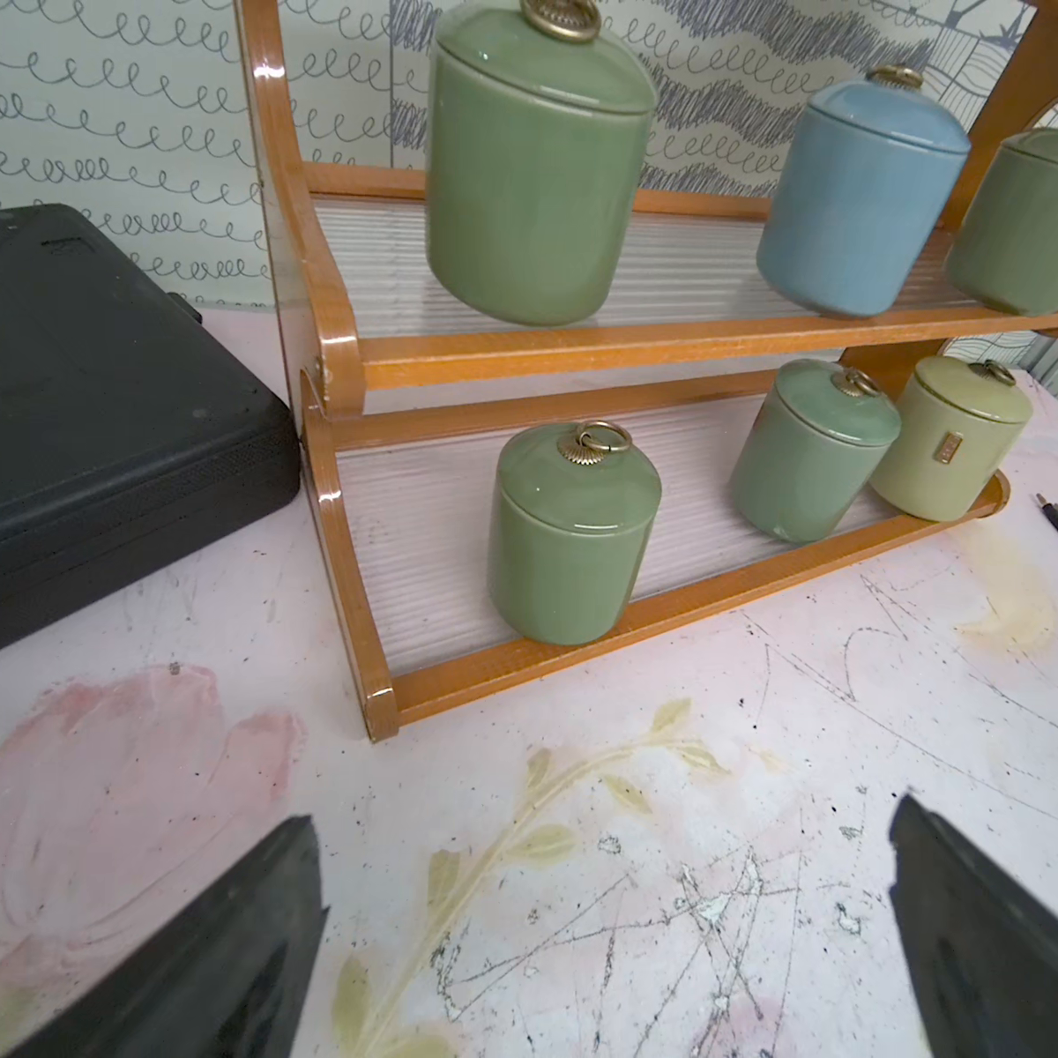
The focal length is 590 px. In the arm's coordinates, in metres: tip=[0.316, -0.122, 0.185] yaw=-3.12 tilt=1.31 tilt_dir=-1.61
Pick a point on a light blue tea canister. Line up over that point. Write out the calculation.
Light blue tea canister: pixel (878, 152)
Spot straight below the gripper: (500, 1044)
Gap right in the picture ≈ 0.098 m
Gap up in the picture ≈ 0.240 m
Picture right, in the arm's axes = (cos(yaw), sin(yaw)) = (cos(-3.12), sin(-3.12)) = (-1.000, -0.022)
Picture up, in the arm's axes = (-sin(yaw), cos(yaw)) = (0.022, -1.000)
Move = gap right × picture right + gap up × picture up = 0.098 × (-1.000, -0.022) + 0.240 × (0.022, -1.000) = (-0.093, -0.242) m
Goal = tip + move = (0.316, -0.122) + (-0.093, -0.242) = (0.223, -0.364) m
Length of the move = √((-0.093)² + (-0.242)²) = 0.259 m
Lined up before the move (within 0.02 m)? 0.259 ≥ 0.02, so no
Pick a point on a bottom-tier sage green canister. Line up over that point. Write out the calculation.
Bottom-tier sage green canister: pixel (966, 409)
Spot straight below the gripper: (500, 1044)
Gap right in the picture ≈ 0.250 m
Gap up in the picture ≈ 0.293 m
Picture right, in the arm's axes = (cos(yaw), sin(yaw)) = (cos(-3.12), sin(-3.12)) = (-1.000, -0.022)
Picture up, in the arm's axes = (-sin(yaw), cos(yaw)) = (0.022, -1.000)
Move = gap right × picture right + gap up × picture up = 0.250 × (-1.000, -0.022) + 0.293 × (0.022, -1.000) = (-0.244, -0.298) m
Goal = tip + move = (0.316, -0.122) + (-0.244, -0.298) = (0.072, -0.420) m
Length of the move = √((-0.244)² + (-0.298)²) = 0.385 m
Lined up before the move (within 0.02 m)? 0.385 ≥ 0.02, so no
